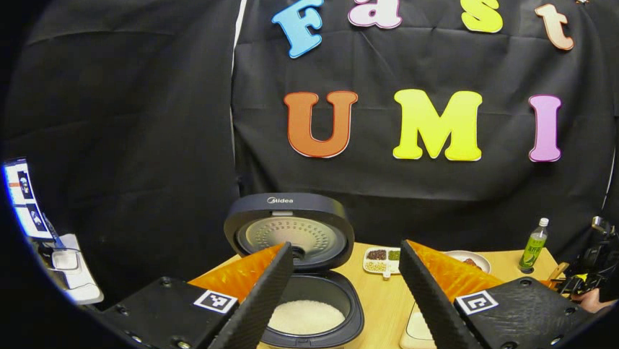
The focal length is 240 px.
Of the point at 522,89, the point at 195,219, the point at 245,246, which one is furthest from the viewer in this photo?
the point at 195,219

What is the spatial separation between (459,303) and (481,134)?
819 mm

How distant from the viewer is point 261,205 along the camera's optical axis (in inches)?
12.77

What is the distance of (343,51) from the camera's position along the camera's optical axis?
2.651 ft

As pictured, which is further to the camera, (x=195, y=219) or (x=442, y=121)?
(x=195, y=219)

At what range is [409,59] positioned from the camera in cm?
69.1

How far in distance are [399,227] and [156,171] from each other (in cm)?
100.2

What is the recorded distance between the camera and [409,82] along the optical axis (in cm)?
72.1

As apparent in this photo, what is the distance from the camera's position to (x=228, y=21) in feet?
2.849

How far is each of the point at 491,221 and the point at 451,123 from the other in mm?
458

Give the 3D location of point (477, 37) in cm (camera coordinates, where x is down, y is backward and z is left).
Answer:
(-56.3, -52.5, -59.4)

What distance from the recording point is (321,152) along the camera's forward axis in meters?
0.933

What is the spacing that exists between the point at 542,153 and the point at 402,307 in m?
0.733

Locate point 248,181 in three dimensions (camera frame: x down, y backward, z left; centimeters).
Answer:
(4.2, -112.8, 30.7)

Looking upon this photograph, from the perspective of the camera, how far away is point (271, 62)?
3.133 ft

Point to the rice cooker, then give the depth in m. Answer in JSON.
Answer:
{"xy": [309, 318], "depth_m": 0.417}

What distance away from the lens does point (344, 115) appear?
0.867 m

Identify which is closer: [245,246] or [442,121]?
[245,246]
